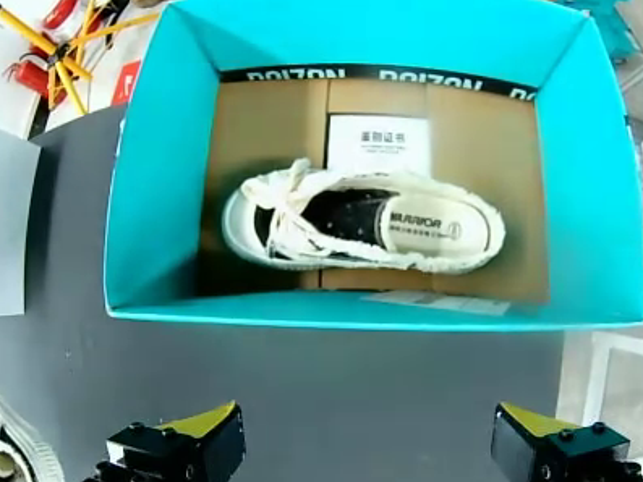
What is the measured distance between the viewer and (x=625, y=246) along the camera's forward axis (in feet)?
0.615

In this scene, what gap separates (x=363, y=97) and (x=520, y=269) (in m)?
0.259

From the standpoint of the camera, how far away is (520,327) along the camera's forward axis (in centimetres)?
17.1

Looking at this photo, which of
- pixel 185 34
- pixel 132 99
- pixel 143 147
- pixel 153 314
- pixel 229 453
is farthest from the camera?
pixel 185 34

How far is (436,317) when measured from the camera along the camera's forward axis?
0.649 ft

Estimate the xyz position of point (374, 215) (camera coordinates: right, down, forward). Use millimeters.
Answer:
(41, -20, 264)

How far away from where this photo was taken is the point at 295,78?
0.378 m

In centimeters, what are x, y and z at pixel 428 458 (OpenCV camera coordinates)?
(11.3, 23.9, 30.8)

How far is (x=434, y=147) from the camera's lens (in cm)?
35.2

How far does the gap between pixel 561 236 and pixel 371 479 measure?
34.1 centimetres

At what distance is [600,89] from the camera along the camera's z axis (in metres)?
0.208

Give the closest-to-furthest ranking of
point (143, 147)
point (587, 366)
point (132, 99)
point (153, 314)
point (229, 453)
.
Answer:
point (229, 453) < point (153, 314) < point (132, 99) < point (143, 147) < point (587, 366)

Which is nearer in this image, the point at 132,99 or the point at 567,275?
the point at 132,99

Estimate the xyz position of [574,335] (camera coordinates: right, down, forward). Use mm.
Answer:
(306, 107, 322)

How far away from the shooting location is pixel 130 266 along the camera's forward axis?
0.805 ft

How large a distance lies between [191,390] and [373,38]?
431 millimetres

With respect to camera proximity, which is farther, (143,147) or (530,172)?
(530,172)

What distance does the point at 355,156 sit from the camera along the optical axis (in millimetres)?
364

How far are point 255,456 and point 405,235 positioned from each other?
0.981 feet

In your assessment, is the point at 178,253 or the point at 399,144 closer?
the point at 178,253

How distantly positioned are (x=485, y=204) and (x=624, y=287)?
144 millimetres

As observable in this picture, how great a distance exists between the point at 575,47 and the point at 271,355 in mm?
455

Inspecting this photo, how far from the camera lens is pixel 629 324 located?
6.30 inches
